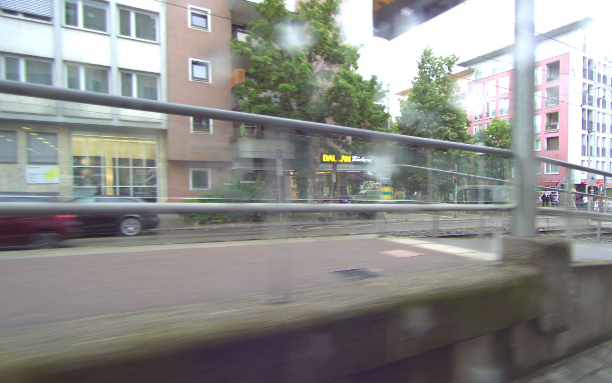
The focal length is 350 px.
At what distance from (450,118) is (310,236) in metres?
29.5

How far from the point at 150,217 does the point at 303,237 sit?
1050 cm

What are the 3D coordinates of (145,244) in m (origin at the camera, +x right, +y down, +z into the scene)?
(-4.06, 1.31, 8.99)

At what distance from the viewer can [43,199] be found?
4.14ft

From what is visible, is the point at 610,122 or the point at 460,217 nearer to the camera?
the point at 460,217

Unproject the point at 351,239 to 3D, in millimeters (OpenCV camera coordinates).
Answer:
(517, 513, 3895)

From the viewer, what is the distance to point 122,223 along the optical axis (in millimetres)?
12653

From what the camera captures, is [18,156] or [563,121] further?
[563,121]

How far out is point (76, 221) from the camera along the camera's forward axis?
9.18m

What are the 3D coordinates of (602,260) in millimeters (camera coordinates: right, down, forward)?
(2897, 650, 3297)

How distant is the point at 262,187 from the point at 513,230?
7.19ft

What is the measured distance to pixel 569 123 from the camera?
133ft

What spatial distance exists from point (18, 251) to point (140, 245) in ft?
7.81

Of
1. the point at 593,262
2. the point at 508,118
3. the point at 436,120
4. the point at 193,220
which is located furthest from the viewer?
the point at 436,120

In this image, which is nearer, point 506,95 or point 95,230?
point 506,95

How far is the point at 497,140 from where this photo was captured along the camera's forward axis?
521cm

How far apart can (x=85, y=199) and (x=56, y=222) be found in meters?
9.57

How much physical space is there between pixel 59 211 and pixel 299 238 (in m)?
8.03

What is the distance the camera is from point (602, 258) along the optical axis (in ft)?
11.0

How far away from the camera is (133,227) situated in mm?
12454

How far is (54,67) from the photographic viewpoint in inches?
53.3

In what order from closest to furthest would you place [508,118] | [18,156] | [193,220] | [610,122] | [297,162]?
[18,156], [508,118], [193,220], [297,162], [610,122]

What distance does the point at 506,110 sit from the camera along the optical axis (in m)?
2.77
